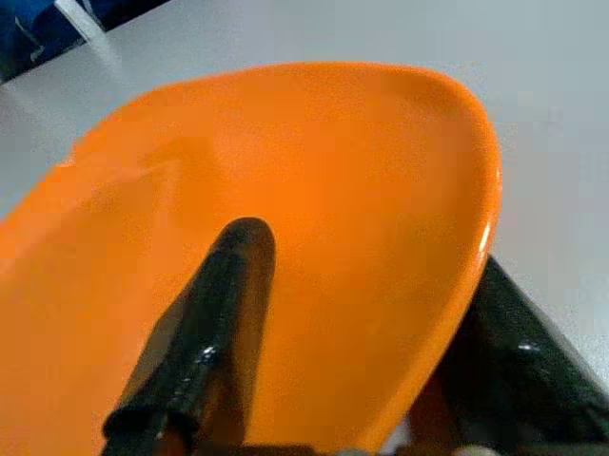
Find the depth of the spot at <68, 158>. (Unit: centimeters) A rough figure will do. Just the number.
22
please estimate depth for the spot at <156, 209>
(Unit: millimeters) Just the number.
174
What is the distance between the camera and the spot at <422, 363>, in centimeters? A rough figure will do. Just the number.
6
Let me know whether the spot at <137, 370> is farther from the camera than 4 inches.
No.
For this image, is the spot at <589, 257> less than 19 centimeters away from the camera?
Yes.
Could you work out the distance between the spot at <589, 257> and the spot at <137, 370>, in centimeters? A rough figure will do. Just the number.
10
